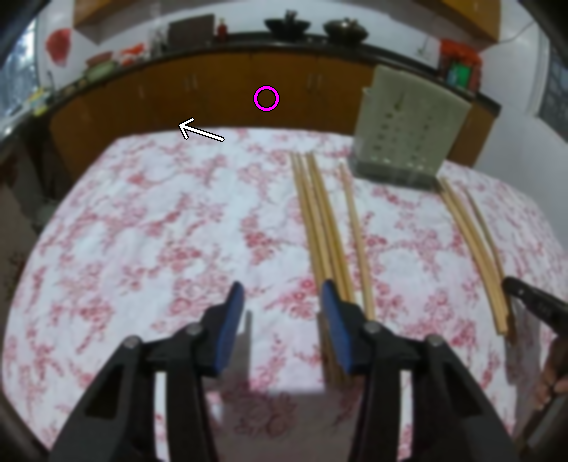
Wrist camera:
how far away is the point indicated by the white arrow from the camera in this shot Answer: around 1.280 m
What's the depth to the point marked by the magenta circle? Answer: around 1.162 m
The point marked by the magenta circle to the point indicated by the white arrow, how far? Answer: around 0.624 m
